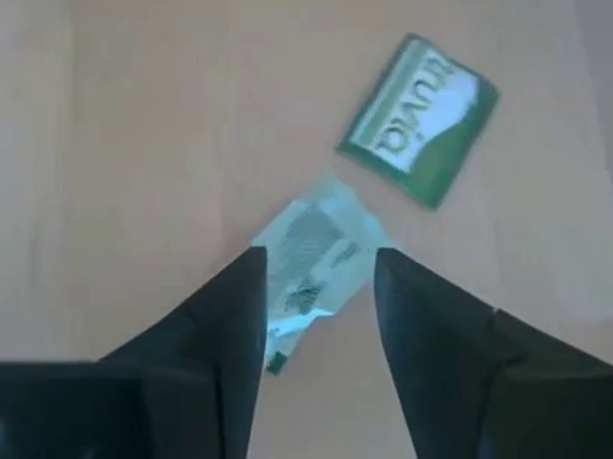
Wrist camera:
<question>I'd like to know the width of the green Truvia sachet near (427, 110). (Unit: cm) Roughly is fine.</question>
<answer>Roughly 4cm</answer>
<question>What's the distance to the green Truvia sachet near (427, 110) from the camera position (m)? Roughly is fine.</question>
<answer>Roughly 0.16m</answer>
